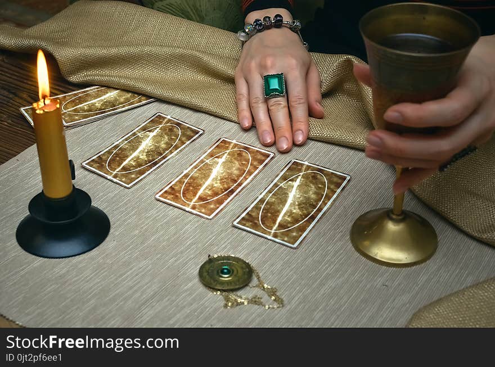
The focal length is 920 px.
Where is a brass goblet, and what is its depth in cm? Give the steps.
Pixel: (409, 77)
Edge pixels: (391, 266), (420, 5)
Size in the image = √((420 - 391)² + (266 - 5)²) = 263 px
Real size ≈ 21.7 cm
Depth = focal length · real size / size in the image = 920 · 21.7 / 263 = 75.9 cm
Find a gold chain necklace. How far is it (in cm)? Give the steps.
Pixel: (235, 279)
Edge pixels: (201, 266), (282, 306)
Size in the image = √((282 - 201)² + (306 - 266)²) = 90 px
Real size ≈ 8.0 cm
Depth = focal length · real size / size in the image = 920 · 8.0 / 90 = 81.8 cm
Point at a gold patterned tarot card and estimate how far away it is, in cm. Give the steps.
Pixel: (93, 105)
Edge pixels: (24, 115), (153, 98)
Size in the image = √((153 - 24)² + (115 - 98)²) = 130 px
Real size ≈ 15.0 cm
Depth = focal length · real size / size in the image = 920 · 15.0 / 130 = 106.2 cm
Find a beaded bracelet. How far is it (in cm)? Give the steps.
Pixel: (270, 25)
Edge pixels: (237, 32), (300, 27)
Size in the image = √((300 - 237)² + (32 - 27)²) = 63 px
Real size ≈ 7.6 cm
Depth = focal length · real size / size in the image = 920 · 7.6 / 63 = 111.0 cm
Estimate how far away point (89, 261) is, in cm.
83.6
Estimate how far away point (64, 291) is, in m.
0.806
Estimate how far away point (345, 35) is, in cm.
117.4
